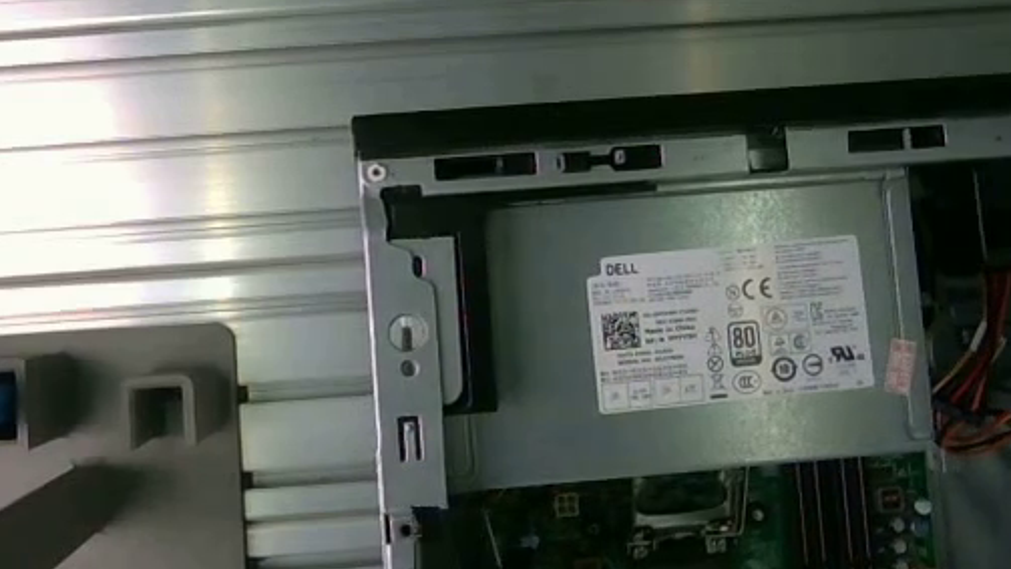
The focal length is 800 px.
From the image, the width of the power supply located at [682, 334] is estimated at 0.076 m.
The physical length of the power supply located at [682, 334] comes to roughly 0.120 m.
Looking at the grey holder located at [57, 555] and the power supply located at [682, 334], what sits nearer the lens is the power supply.
